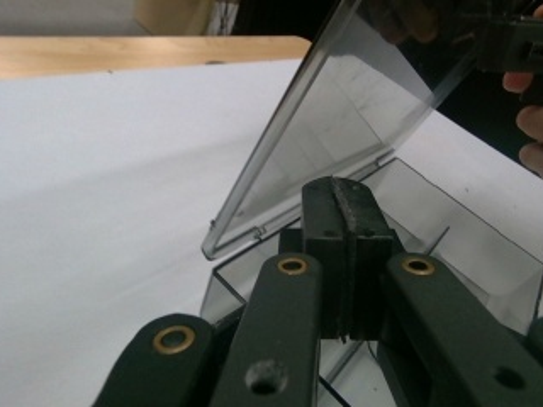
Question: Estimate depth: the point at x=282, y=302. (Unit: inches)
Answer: 2.5 inches.

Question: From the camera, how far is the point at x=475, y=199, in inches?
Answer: 14.3 inches.

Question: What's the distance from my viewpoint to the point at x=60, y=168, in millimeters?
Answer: 220 millimeters.

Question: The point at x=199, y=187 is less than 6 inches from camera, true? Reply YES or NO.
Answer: NO.

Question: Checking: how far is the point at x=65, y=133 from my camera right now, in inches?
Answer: 9.6 inches.

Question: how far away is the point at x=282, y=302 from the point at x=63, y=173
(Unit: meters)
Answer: 0.198 meters.

